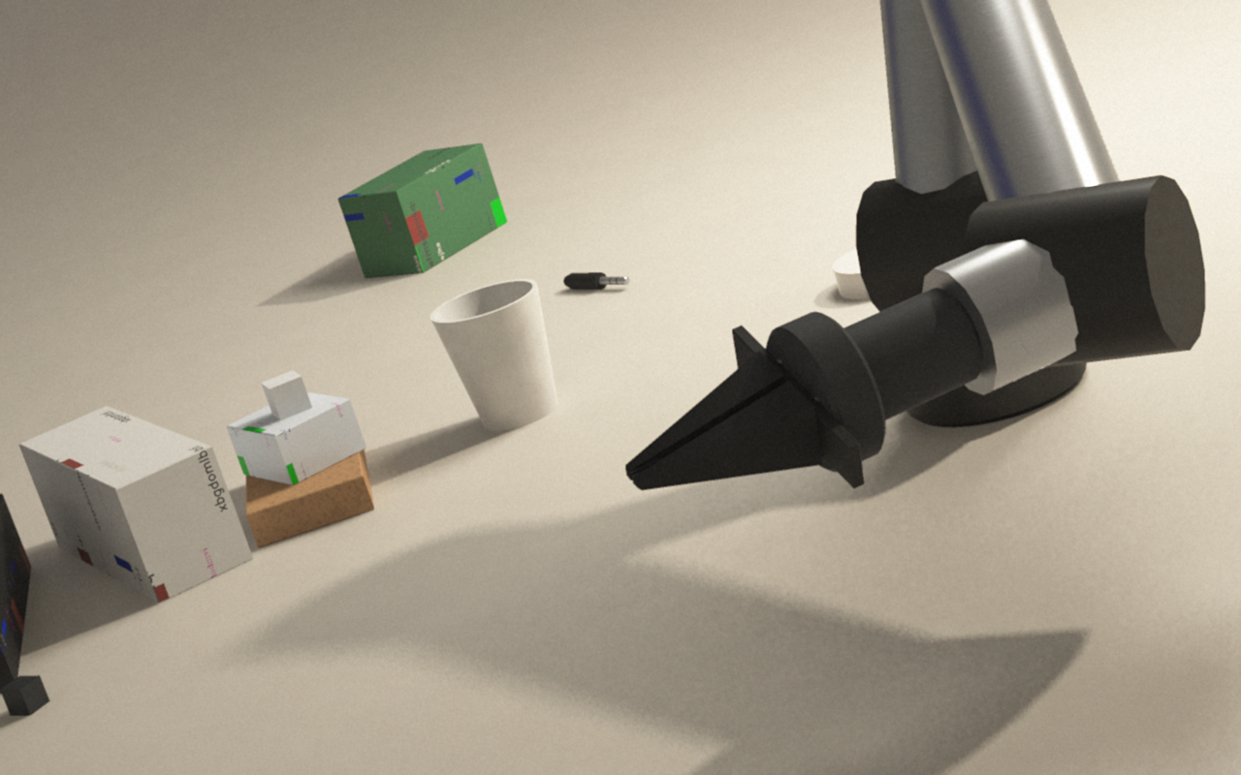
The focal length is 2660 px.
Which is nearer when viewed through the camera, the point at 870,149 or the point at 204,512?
the point at 204,512

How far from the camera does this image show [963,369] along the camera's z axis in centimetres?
121.0

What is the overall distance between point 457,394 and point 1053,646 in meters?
0.744

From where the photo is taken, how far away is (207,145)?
10.411 feet

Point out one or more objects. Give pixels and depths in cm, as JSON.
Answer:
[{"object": "block", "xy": [24, 696], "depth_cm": 152.3}, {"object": "plug", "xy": [592, 280], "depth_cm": 202.5}]

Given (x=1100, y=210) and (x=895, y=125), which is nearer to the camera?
(x=1100, y=210)

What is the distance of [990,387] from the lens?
122.2 centimetres

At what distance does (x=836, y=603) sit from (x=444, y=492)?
414mm

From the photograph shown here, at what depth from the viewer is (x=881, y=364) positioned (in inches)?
47.00

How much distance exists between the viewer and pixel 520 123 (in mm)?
2734

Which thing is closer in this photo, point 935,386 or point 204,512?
point 935,386

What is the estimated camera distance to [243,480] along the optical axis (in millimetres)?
1838

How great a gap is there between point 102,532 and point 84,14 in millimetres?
3414

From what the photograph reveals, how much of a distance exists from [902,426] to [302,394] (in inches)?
16.23

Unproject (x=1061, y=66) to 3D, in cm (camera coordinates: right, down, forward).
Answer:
(22.0, -16.0, 132.6)

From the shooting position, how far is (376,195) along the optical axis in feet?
7.357

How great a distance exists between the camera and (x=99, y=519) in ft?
5.532

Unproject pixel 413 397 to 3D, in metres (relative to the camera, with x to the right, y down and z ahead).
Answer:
(-0.148, 0.007, 1.905)
